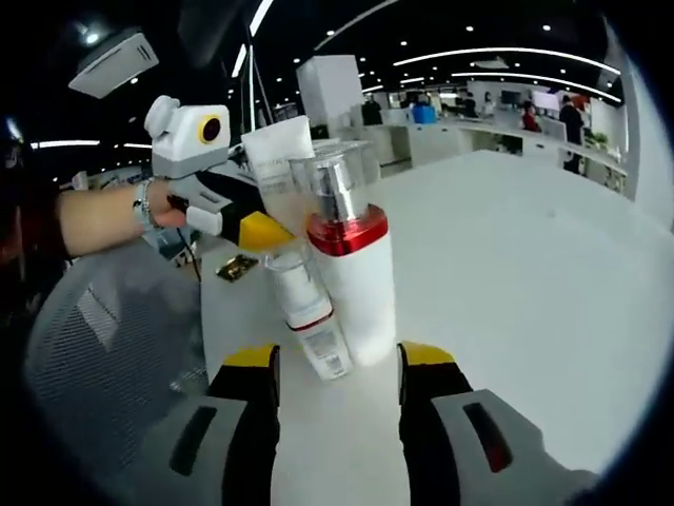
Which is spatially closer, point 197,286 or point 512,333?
point 512,333

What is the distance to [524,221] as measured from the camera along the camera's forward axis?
285mm

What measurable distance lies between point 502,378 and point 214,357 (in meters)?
0.280

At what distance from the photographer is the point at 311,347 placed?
12.3 centimetres

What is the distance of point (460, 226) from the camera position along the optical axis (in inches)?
12.52

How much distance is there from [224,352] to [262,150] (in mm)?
207

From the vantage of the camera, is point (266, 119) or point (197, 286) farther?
point (266, 119)

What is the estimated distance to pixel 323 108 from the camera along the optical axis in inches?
138.64

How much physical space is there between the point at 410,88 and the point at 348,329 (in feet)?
19.552

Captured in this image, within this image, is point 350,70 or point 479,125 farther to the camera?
point 350,70

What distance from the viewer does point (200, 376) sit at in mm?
178

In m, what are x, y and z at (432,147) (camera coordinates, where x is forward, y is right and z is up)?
(2.413, 1.170, 1.281)

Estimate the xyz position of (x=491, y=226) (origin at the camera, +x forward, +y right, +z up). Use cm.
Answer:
(29.9, 24.7, 3.7)

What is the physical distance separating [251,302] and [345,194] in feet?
0.736

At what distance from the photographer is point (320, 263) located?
113 mm

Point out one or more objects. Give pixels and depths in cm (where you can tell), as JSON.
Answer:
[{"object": "small dark packet", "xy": [237, 268], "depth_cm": 33.9}, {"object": "tube", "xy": [276, 158]}, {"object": "grey mesh chair", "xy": [104, 336]}, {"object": "small bottle", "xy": [309, 317], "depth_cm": 11.3}, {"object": "red-banded bottle", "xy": [353, 264], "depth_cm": 10.7}]

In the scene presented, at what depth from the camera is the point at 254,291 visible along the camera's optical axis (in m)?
0.285

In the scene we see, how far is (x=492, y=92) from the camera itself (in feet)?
10.075
